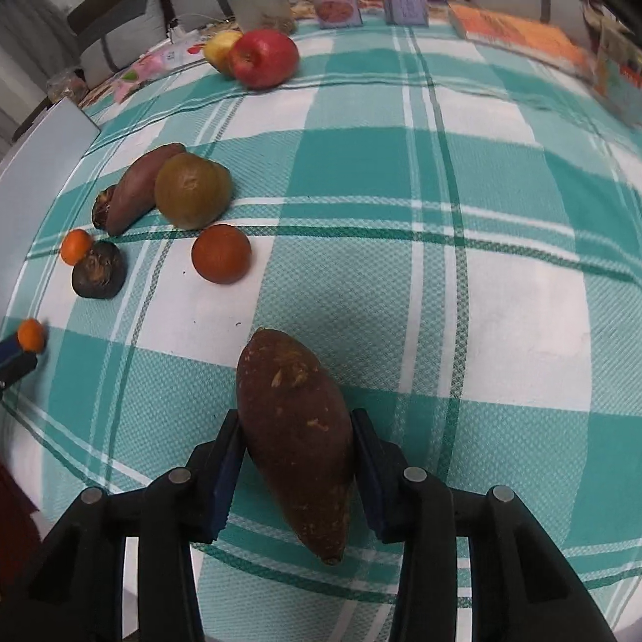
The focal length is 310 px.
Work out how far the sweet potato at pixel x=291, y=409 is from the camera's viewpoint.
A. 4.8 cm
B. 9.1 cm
B
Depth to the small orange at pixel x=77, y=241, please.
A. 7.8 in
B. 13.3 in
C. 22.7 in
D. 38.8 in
A
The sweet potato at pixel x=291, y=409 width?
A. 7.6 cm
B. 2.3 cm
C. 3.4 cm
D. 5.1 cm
C
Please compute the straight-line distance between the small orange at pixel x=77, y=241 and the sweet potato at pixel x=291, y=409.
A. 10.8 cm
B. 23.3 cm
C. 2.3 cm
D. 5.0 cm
B
